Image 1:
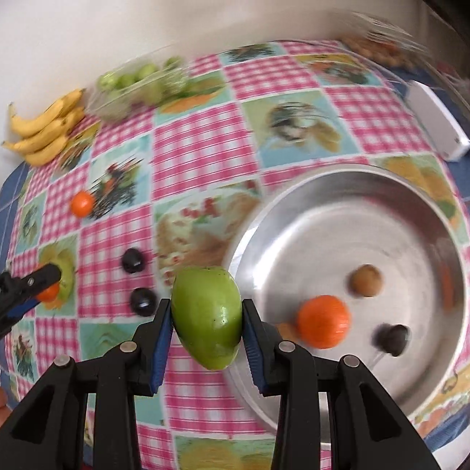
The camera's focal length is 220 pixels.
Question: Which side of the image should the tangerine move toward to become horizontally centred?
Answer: left

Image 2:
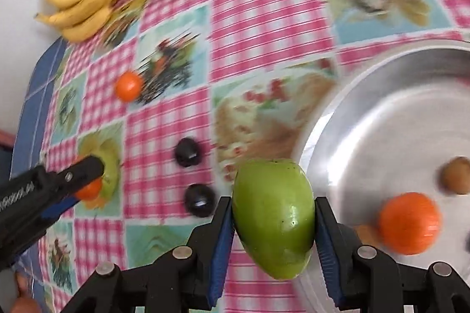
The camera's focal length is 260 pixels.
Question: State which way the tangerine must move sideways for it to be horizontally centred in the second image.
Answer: left

